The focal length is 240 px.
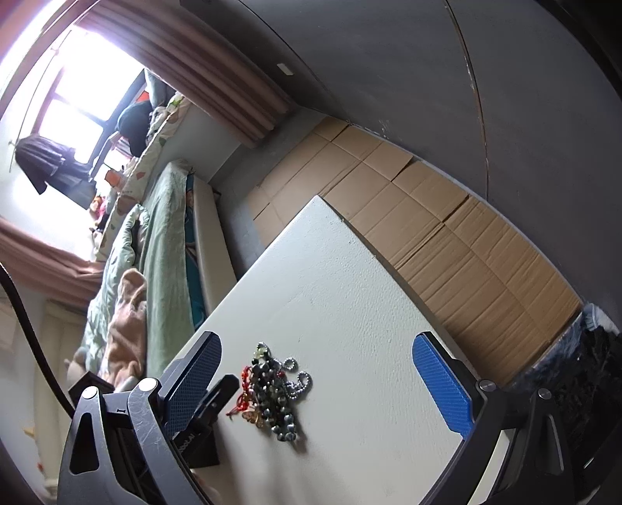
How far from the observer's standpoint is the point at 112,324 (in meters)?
0.478

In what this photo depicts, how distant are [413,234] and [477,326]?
1.054ft

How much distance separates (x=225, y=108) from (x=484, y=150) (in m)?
1.357

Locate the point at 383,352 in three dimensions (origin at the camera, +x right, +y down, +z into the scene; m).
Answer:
(0.052, 0.065, 0.168)

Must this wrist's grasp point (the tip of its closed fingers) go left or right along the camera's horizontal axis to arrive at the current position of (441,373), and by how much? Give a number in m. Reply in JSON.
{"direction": "right", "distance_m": 0.049}

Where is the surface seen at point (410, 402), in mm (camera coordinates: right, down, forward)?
(68, 97, 142)

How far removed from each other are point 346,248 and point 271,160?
4.187ft

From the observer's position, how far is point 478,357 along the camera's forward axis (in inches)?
17.19

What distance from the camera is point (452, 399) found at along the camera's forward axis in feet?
0.221

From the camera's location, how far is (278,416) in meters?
0.197

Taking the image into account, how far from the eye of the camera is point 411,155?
0.740 m

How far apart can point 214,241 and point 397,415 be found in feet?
3.253

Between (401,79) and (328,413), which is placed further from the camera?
(401,79)

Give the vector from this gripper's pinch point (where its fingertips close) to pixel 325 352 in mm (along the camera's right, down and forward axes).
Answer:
(8, 38, 71)

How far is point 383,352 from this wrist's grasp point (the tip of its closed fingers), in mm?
70

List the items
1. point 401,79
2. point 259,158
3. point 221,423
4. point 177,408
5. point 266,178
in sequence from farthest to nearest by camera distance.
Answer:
point 259,158 → point 266,178 → point 401,79 → point 221,423 → point 177,408

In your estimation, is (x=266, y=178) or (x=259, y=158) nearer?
(x=266, y=178)

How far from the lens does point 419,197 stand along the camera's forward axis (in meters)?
0.676

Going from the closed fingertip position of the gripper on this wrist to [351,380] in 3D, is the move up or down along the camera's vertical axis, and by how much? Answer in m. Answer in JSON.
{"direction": "down", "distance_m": 0.054}

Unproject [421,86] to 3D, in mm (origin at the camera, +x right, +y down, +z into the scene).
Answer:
(237, -403, 382)

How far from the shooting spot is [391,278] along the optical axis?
0.184 metres

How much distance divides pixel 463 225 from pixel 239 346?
616 mm

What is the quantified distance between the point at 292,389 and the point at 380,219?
638mm

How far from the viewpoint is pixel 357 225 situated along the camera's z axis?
0.784 metres

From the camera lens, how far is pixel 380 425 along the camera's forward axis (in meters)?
0.148

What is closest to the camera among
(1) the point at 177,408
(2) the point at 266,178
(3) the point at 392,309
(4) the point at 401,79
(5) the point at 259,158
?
(1) the point at 177,408

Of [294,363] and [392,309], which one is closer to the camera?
[392,309]
